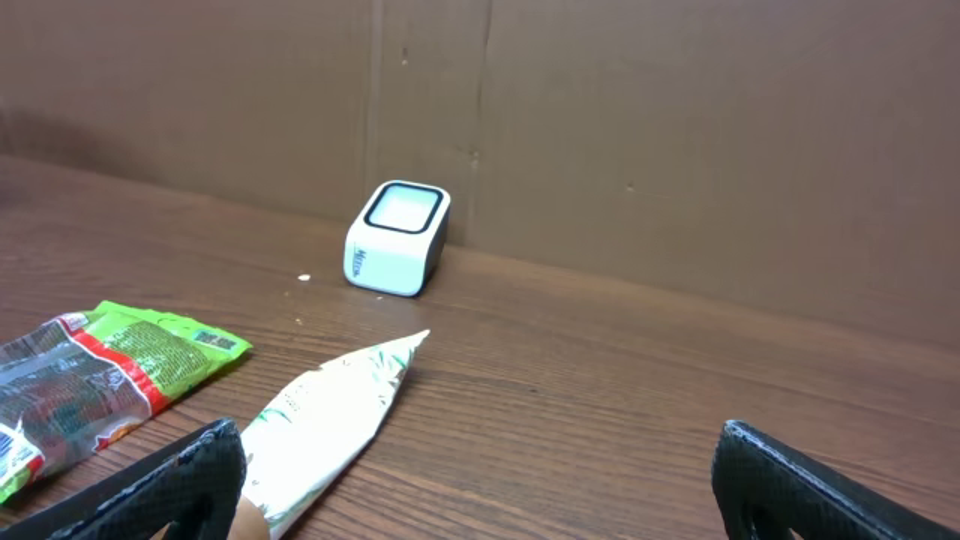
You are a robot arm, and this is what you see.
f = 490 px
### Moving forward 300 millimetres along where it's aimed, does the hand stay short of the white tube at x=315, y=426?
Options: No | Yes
No

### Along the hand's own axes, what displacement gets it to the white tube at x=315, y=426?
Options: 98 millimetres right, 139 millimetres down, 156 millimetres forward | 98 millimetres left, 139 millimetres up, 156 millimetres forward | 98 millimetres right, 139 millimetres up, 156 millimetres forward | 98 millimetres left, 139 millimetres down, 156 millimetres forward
98 millimetres left, 139 millimetres down, 156 millimetres forward

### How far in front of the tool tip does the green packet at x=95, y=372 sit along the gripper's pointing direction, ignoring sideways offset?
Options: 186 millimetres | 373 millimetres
186 millimetres

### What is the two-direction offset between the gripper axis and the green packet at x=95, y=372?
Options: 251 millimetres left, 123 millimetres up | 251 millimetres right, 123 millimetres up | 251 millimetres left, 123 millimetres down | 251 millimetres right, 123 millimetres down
251 millimetres left, 123 millimetres down

